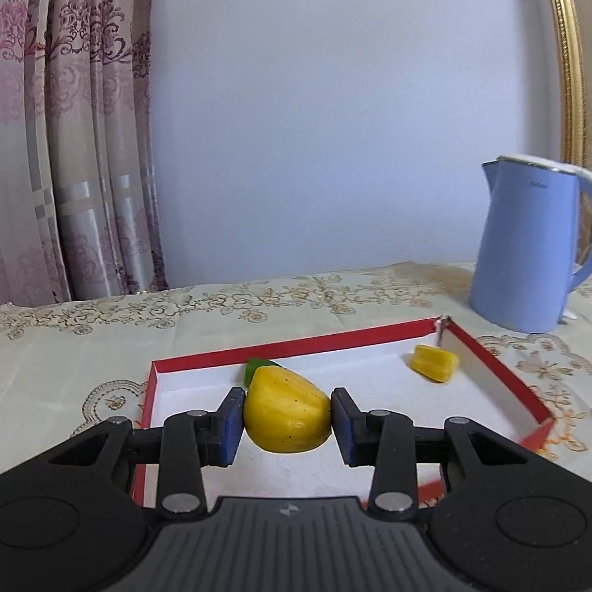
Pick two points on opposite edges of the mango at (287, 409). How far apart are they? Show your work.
Real span ≈ 3.5 cm
Edge pixels: (287, 368), (287, 454)
Span in pixels = 454 - 368 = 86 px
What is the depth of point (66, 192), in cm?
70.2
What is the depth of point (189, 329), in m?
0.444
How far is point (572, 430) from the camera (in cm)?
25.1
